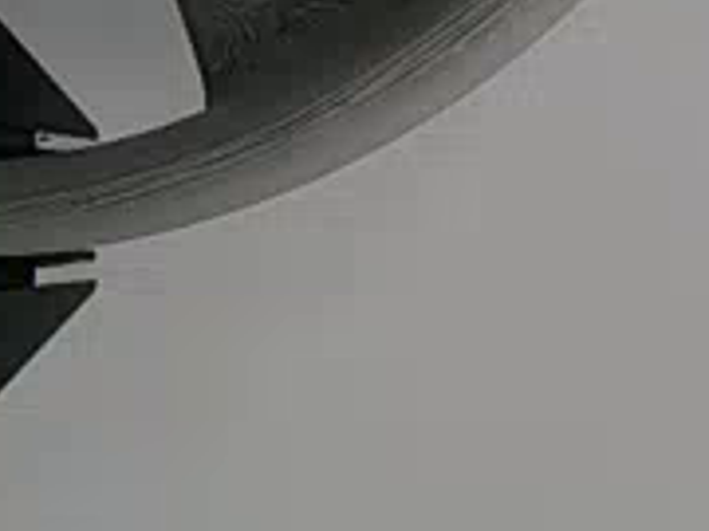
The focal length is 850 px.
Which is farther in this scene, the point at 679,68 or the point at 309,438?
the point at 309,438

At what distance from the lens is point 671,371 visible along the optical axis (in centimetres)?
22.0

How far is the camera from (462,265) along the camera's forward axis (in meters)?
0.223

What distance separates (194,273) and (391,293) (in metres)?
0.053

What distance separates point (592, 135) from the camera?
0.698 ft

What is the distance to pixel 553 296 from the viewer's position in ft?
0.724

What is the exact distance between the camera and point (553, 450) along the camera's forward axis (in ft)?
0.745

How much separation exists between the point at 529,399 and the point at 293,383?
63mm

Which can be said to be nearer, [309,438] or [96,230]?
[96,230]

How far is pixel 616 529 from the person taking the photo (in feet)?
0.748

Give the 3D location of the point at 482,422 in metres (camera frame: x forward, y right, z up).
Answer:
(0.228, 0.035, -0.042)

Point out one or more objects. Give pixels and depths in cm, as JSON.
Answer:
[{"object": "wheel", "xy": [289, 159], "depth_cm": 11.5}]

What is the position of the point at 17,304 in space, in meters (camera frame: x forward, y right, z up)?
(0.131, -0.049, -0.006)

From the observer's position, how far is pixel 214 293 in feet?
0.762

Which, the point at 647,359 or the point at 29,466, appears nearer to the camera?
the point at 647,359

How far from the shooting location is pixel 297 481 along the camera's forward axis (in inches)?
9.36

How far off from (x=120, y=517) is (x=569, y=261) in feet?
0.464

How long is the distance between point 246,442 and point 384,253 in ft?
0.211
